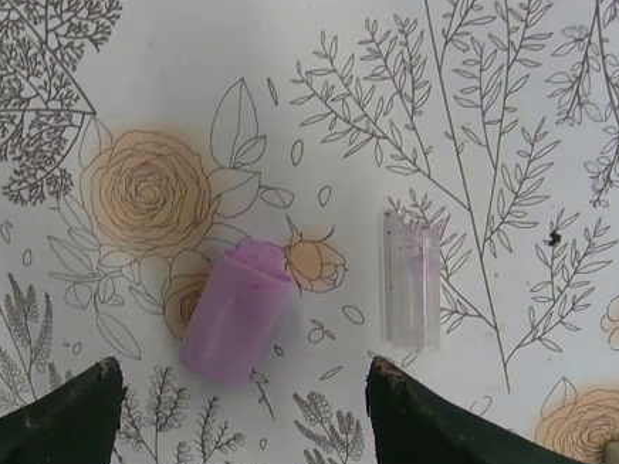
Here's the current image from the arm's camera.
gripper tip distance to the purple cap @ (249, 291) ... 2.6 cm
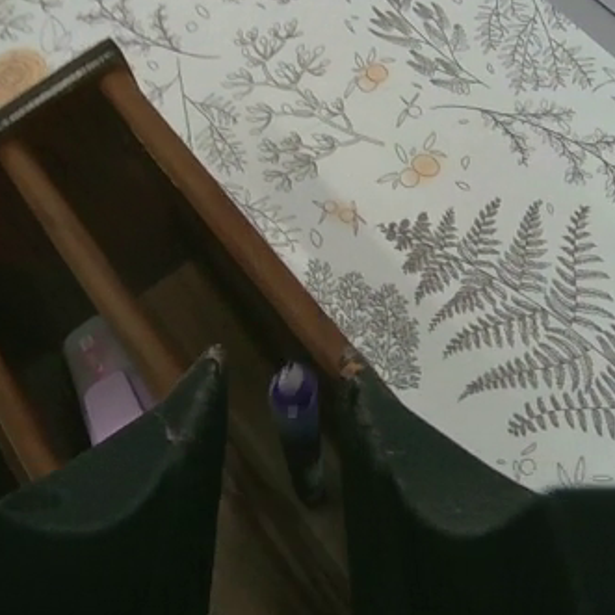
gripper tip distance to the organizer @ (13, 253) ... 12.1 cm
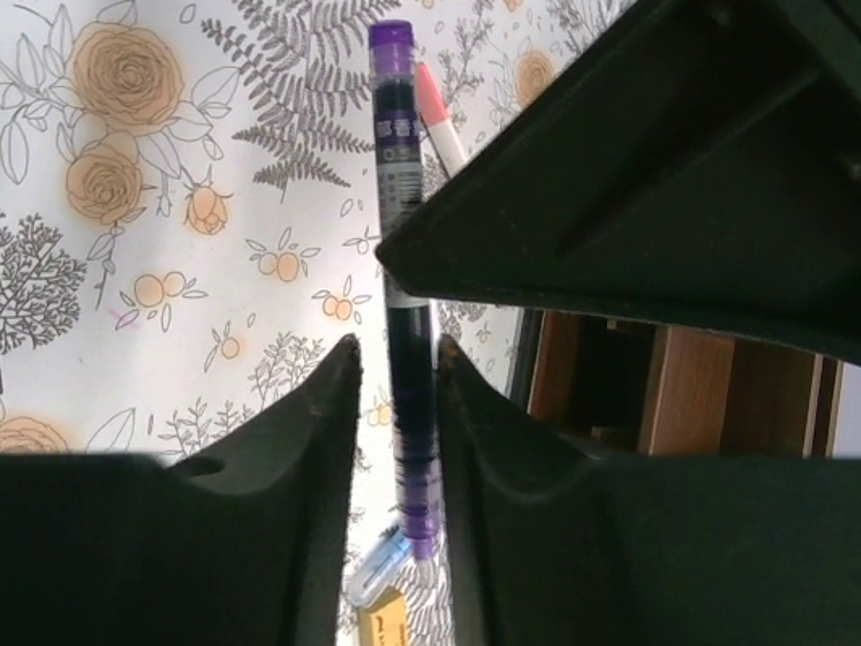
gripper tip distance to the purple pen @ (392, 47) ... 6.7 cm
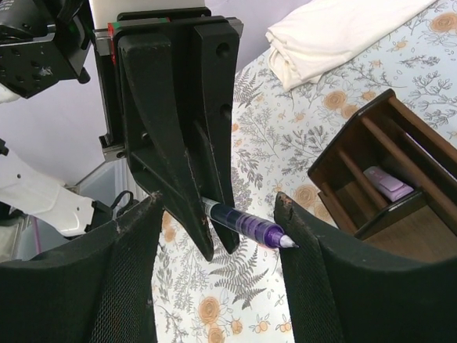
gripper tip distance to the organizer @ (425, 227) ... 25.4 cm
